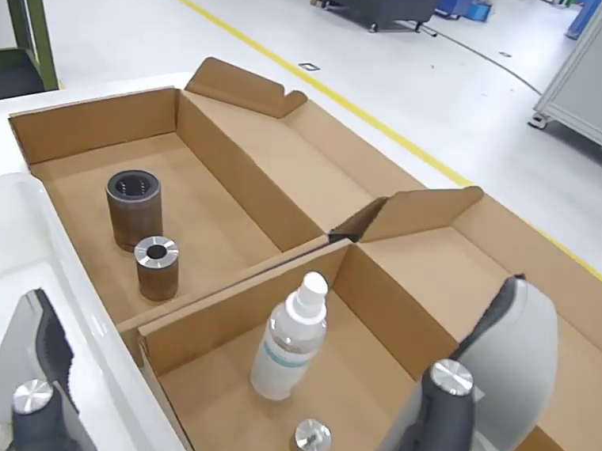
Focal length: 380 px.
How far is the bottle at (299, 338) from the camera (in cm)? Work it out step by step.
Real size ≈ 3.9 cm
Edge pixels: (265, 326), (320, 345)
Size in pixels = sqrt((320 - 265)^2 + (345 - 326)^2) = 58 px
Depth = focal length * real size / size in pixels = 380 * 3.9 / 58 = 25.6 cm
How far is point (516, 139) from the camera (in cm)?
223.5
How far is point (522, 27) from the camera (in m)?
4.371
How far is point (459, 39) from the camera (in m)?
3.476
